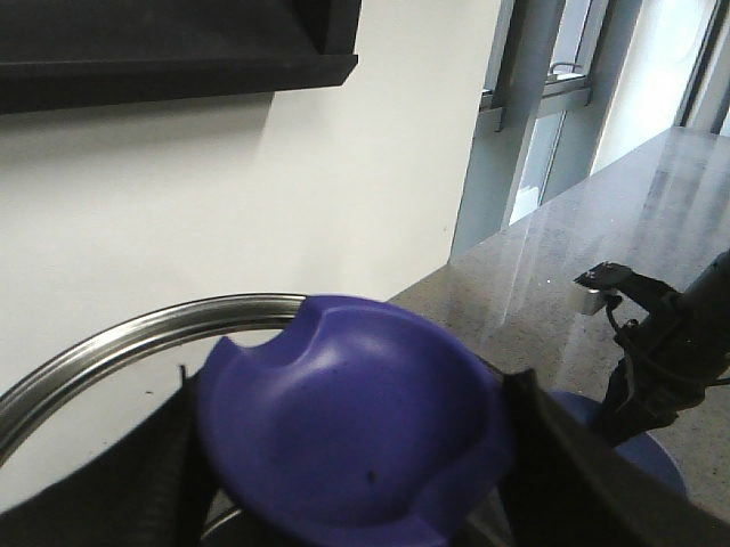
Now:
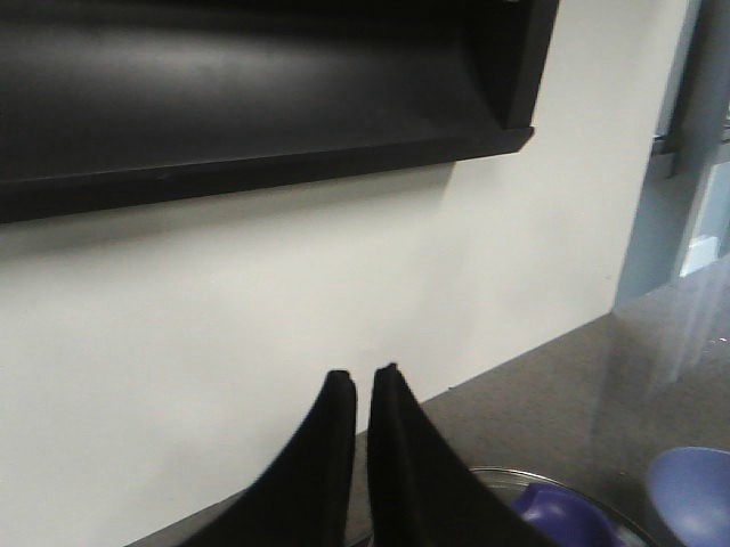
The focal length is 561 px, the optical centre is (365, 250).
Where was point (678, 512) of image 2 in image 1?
hidden
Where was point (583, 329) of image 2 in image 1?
[422, 283]
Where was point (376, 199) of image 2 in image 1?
[171, 143]
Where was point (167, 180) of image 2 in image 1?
out of view
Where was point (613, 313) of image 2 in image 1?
[449, 265]
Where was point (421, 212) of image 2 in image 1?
[234, 159]
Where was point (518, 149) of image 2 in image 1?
[342, 82]
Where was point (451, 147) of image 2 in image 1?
[257, 74]
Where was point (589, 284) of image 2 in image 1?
[426, 236]
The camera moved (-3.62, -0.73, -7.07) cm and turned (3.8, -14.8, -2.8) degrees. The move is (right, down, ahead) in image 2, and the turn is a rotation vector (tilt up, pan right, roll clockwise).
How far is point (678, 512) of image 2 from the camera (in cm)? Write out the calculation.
Match in image 1: hidden, so can't triangulate
Depth: about 49.7 cm
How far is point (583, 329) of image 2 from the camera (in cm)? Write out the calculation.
Match in image 1: (422, 283)
Lens distortion: small
Without the rotation = (422, 283) rotated by (-3.8, 14.8, 2.8) degrees = (574, 331)
Disparity in x = 574 - 583 = -9 px, too small to triangulate
Depth: about 81.2 cm
